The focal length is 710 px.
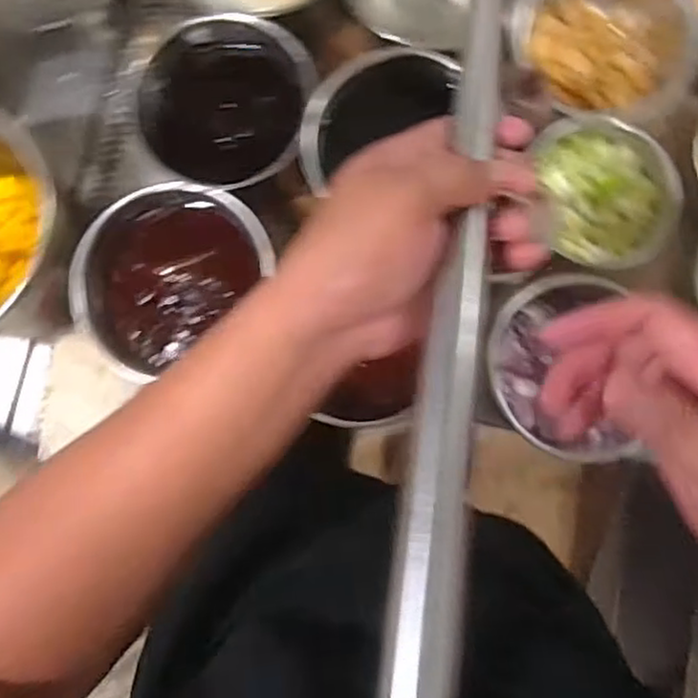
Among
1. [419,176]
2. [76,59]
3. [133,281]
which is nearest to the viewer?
[419,176]

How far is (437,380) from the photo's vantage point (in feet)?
1.057

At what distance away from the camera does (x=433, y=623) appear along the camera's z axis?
29.1cm

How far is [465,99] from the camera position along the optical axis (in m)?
0.371

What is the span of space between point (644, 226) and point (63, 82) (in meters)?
0.672

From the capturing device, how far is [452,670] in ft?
0.939

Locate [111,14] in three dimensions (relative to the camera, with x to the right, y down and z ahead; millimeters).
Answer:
(-285, -404, 820)

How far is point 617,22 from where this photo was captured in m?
0.707

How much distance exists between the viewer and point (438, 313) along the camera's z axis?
32.8 cm

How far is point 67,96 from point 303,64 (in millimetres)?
356

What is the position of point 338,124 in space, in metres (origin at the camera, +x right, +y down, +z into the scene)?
(-0.014, -0.300, 0.916)

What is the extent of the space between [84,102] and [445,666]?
2.561ft

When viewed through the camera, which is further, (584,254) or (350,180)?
(584,254)

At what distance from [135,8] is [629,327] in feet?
2.408

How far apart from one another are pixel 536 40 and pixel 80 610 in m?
0.635

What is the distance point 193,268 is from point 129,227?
6.8 cm

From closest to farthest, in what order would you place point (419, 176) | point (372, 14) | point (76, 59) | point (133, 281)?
point (419, 176)
point (133, 281)
point (372, 14)
point (76, 59)

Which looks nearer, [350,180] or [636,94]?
[350,180]

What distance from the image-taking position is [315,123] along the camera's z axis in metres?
0.638

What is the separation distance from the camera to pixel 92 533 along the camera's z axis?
0.334 metres

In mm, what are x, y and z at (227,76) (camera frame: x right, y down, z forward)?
(-119, -269, 672)

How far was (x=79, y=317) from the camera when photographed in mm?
645
